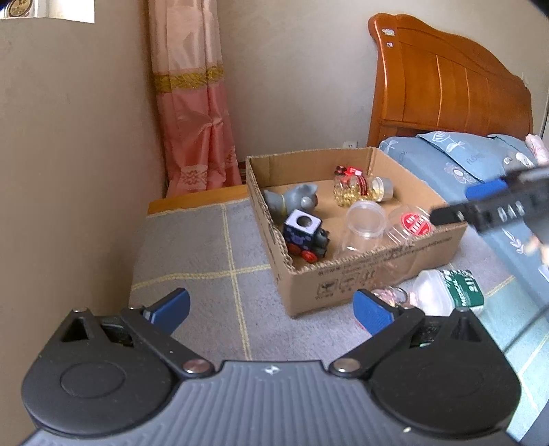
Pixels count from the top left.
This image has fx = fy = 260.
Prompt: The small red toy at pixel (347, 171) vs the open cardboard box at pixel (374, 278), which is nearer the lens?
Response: The open cardboard box.

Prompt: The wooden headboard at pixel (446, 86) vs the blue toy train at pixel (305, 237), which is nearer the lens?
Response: The blue toy train.

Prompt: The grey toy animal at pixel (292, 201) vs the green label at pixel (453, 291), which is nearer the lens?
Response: The green label.

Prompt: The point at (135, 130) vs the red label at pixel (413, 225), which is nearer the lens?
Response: The red label at pixel (413, 225).

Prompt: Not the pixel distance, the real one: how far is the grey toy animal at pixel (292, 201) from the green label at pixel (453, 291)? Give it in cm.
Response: 22.9 cm.

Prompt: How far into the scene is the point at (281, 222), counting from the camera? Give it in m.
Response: 0.343 m.

